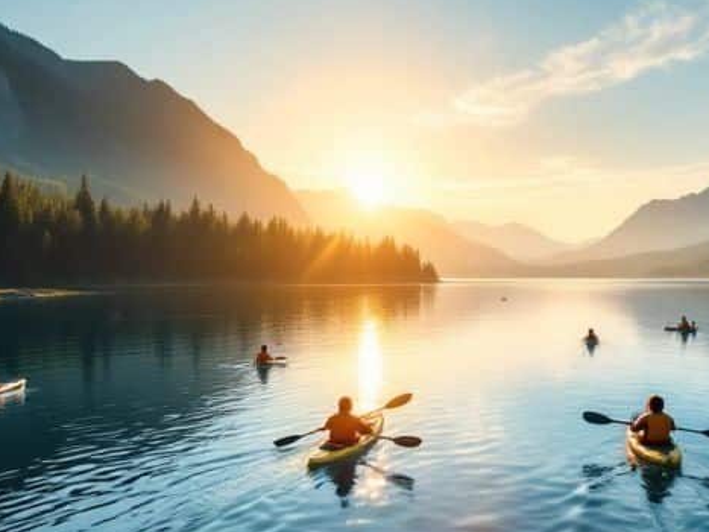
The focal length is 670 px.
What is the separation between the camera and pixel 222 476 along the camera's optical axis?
83.1ft

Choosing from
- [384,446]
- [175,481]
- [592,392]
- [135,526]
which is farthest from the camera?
[592,392]

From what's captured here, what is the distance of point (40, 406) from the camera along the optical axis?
40.2m

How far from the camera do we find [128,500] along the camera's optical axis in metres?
22.9

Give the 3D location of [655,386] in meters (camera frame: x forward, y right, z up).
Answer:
(43.92, 21.25, -8.54)

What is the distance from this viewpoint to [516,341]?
72846 mm

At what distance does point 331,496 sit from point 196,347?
45.8m

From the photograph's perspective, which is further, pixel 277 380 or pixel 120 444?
pixel 277 380

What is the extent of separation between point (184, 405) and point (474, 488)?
70.6 feet

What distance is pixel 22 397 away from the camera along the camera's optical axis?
42818mm

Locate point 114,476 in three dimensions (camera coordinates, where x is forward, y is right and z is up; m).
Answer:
(25.72, -8.59, -7.83)

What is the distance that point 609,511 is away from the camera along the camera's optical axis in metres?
19.8

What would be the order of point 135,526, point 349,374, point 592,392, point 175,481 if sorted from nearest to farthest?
1. point 135,526
2. point 175,481
3. point 592,392
4. point 349,374

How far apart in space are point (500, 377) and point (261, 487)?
2805 centimetres

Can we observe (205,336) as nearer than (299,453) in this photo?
No

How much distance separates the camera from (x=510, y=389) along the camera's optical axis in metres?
43.2

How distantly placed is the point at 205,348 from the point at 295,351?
27.8ft

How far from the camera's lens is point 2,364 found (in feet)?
187

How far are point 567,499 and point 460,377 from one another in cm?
2718

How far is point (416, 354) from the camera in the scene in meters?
61.5

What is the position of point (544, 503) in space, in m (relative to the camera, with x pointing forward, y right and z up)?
(20.89, 6.31, -7.88)

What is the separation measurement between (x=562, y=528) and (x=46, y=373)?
143ft

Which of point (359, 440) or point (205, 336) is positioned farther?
point (205, 336)
